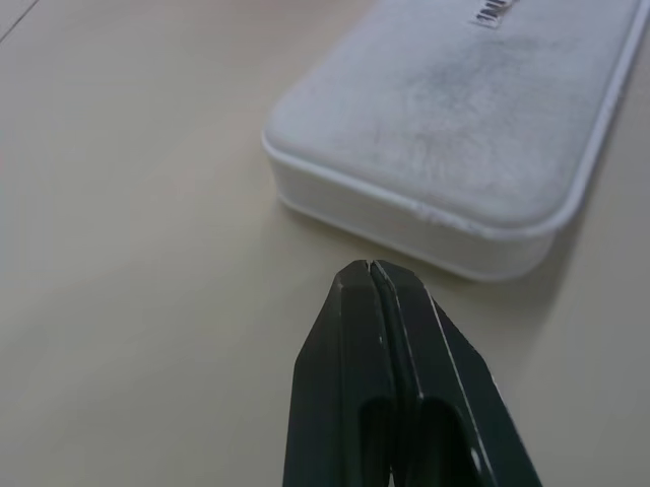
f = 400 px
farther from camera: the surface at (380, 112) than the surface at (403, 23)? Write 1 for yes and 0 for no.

0

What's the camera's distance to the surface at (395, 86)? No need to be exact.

about 11 cm

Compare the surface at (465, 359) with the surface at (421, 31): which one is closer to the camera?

the surface at (465, 359)

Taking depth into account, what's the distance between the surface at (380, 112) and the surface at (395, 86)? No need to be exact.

about 1 cm

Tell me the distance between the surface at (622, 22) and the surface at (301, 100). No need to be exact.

about 10 cm

